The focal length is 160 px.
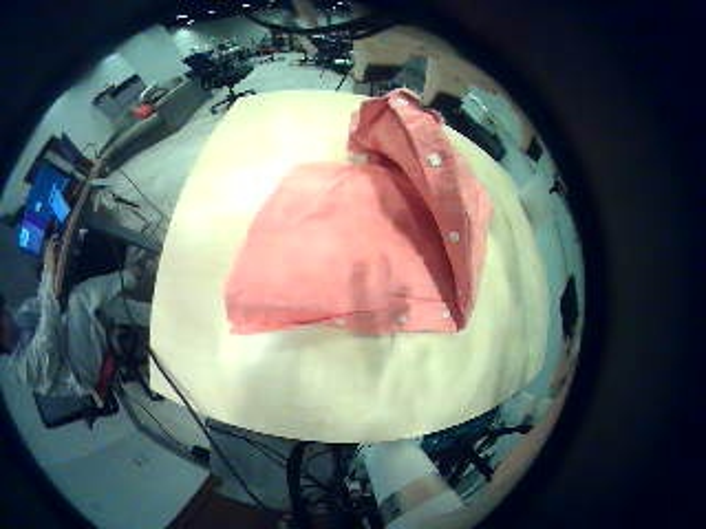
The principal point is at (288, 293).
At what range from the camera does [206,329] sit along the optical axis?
0.209m

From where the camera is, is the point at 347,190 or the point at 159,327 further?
the point at 159,327

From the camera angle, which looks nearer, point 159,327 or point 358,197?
point 358,197

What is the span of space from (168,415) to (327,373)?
5.450 ft

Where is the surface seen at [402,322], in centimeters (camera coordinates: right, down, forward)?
(13.1, 3.4, 16.5)

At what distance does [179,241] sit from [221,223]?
80 millimetres

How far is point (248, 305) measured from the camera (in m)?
0.159

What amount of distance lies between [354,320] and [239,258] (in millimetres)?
142

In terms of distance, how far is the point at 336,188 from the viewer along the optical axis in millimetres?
182

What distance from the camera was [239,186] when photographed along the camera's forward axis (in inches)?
8.97

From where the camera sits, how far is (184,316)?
0.216 m

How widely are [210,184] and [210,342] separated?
0.856ft

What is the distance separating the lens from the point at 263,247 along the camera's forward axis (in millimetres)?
184

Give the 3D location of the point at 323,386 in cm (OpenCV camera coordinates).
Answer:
(4.2, 11.5, 18.4)

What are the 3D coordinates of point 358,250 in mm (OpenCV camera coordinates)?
(81, -50, 179)

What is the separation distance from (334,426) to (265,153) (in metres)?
0.436

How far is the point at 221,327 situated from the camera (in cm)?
20.7

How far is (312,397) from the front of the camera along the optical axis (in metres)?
0.184

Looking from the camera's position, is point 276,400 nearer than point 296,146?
Yes

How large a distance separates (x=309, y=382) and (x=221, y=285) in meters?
0.169

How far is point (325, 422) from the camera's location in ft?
0.584
